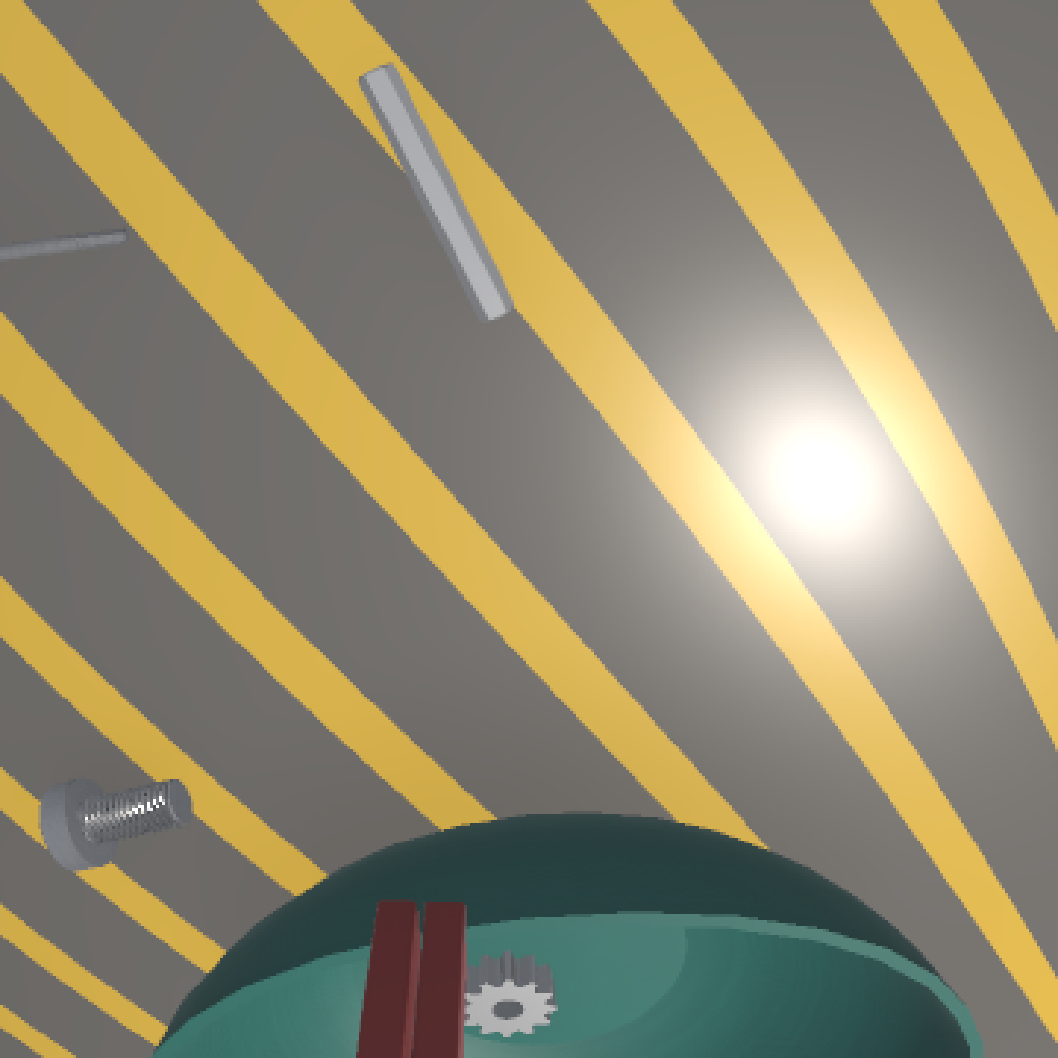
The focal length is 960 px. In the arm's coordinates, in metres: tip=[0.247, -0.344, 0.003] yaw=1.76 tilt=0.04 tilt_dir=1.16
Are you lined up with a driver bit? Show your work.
Driver bit: pixel (436, 192)
Where the gripper would land: (440, 587)
Error right in the image: about 0.000 m
Error up in the image: about 0.083 m
Image right, in the arm's axes = (cos(yaw), sin(yaw)) = (cos(1.76), sin(1.76)) = (-0.188, 0.982)
Image up, in the arm's axes = (-sin(yaw), cos(yaw)) = (-0.982, -0.188)
Move = error right * image right + error up * image up = 0.000 * (-0.188, 0.982) + 0.083 * (-0.982, -0.188) = (-0.082, -0.016) m
Goal = tip + move = (0.247, -0.344) + (-0.082, -0.016) = (0.165, -0.360) m
Distance to move = sqrt((-0.082)^2 + (-0.016)^2) = 0.084 m
Lined up (within 0.02 m)? 0.084 >= 0.02, so no
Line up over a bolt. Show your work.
Bolt: pixel (101, 821)
Where the gripper would land: (440, 587)
Error right in the image: about -0.085 m
Error up in the image: about -0.057 m
Image right, in the arm's axes = (cos(yaw), sin(yaw)) = (cos(1.76), sin(1.76)) = (-0.188, 0.982)
Image up, in the arm's axes = (-sin(yaw), cos(yaw)) = (-0.982, -0.188)
Move = error right * image right + error up * image up = -0.085 * (-0.188, 0.982) + (-0.057) * (-0.982, -0.188) = (0.072, -0.073) m
Goal = tip + move = (0.247, -0.344) + (0.072, -0.073) = (0.319, -0.417) m
Distance to move = sqrt(0.072^2 + (-0.073)^2) = 0.103 m
Already lined up (within 0.02 m)? 0.103 >= 0.02, so no
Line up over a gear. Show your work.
Gear: pixel (509, 994)
Where the gripper would land: (440, 587)
Error right in the image: about 0.015 m
Error up in the image: about -0.119 m
Image right, in the arm's axes = (cos(yaw), sin(yaw)) = (cos(1.76), sin(1.76)) = (-0.188, 0.982)
Image up, in the arm's axes = (-sin(yaw), cos(yaw)) = (-0.982, -0.188)
Move = error right * image right + error up * image up = 0.015 * (-0.188, 0.982) + (-0.119) * (-0.982, -0.188) = (0.114, 0.037) m
Goal = tip + move = (0.247, -0.344) + (0.114, 0.037) = (0.361, -0.307) m
Distance to move = sqrt(0.114^2 + 0.037^2) = 0.120 m
Already lined up (within 0.02 m)? 0.120 >= 0.02, so no
